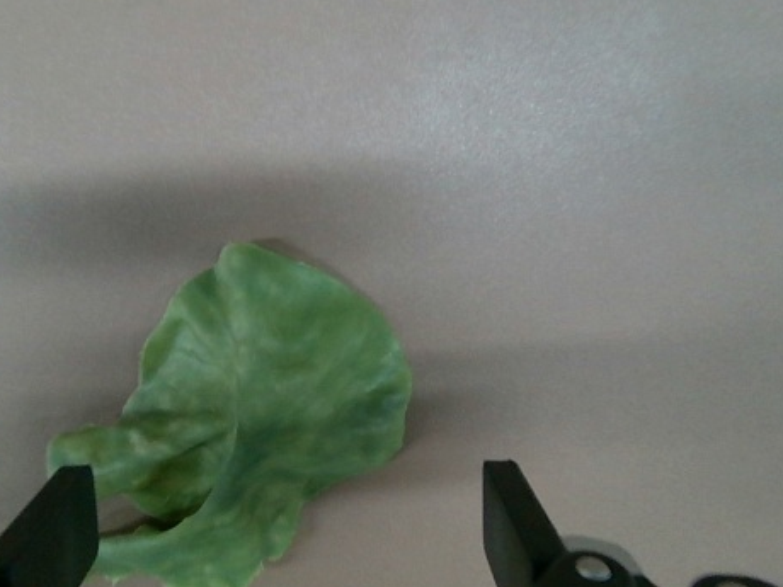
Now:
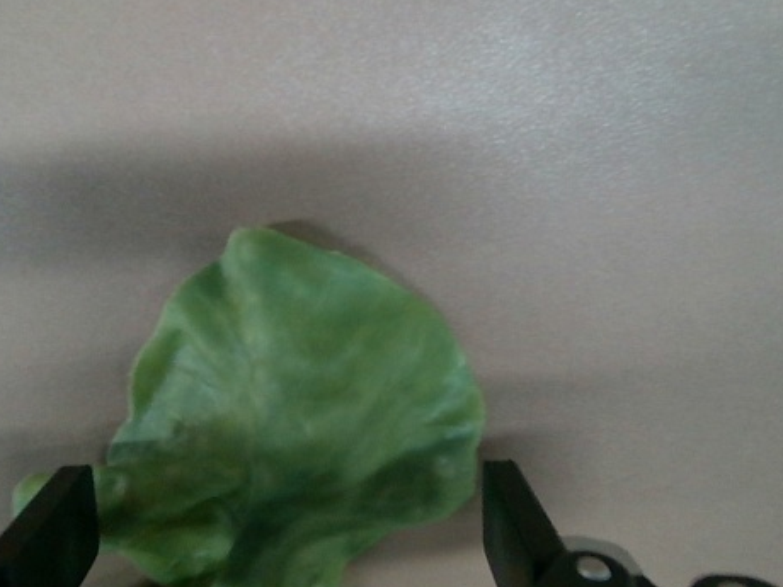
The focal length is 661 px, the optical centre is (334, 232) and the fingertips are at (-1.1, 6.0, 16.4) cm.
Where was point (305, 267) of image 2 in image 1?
[278, 273]
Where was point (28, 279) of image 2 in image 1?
[64, 279]
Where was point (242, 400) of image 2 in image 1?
[228, 370]
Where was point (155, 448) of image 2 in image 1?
[157, 409]
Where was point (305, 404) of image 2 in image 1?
[275, 371]
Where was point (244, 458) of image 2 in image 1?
[228, 411]
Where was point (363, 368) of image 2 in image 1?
[319, 348]
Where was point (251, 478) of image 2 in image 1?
[233, 430]
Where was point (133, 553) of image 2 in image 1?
[136, 496]
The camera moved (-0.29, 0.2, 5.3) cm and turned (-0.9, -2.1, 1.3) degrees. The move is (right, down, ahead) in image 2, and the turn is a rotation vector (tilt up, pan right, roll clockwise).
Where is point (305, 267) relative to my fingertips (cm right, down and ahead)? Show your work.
In image 1: (278, 273)
Lens distortion: small
Without the rotation = (278, 273) rotated by (0.9, 2.1, -1.3) degrees = (303, 263)
Parallax in y = 263 − 267 = -4 px, too small to triangulate
Depth ≈ 15.6 cm
Right of the camera = (x − centre x) × depth ÷ focal length = (305 − 334) × 15.6 ÷ 661 = -0.7 cm
Down from the camera = (y − centre y) × depth ÷ focal length = (267 − 232) × 15.6 ÷ 661 = 0.8 cm
Offset = (right, down, depth) − fingertips = (-0.7, 0.8, 15.6) − (-1.1, 6.0, 16.4) = (0.4, -5.2, -0.8) cm
Between the fingers? no
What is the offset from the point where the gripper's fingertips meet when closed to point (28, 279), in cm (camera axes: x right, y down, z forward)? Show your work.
In image 1: (64, 279)
Lens distortion: small
Without the rotation = (64, 279) rotated by (0.9, 2.1, -1.3) degrees = (93, 274)
Parallax in x = 93 − 28 = 65 px
Pixels from centre = 93 − 334 = -241 px
Depth = (focal length × move right − pixels from centre × move ahead) ÷ parallax = (661 × (-0.29) − (-241) × 5.3) ÷ 65 = (-191.69 − (-1277.3)) ÷ 65 = 1085.61 ÷ 65 = 16.7 cm
Right of the camera = (x − centre x) × depth ÷ focal length = (28 − 334) × 16.7 ÷ 661 = -7.7 cm
Down from the camera = (y − centre y) × depth ÷ focal length = (279 − 232) × 16.7 ÷ 661 = 1.2 cm
Offset = (right, down, depth) − fingertips = (-7.7, 1.2, 16.7) − (-1.1, 6.0, 16.4) = (-6.6, -4.8, 0.3) cm
Between the fingers? no
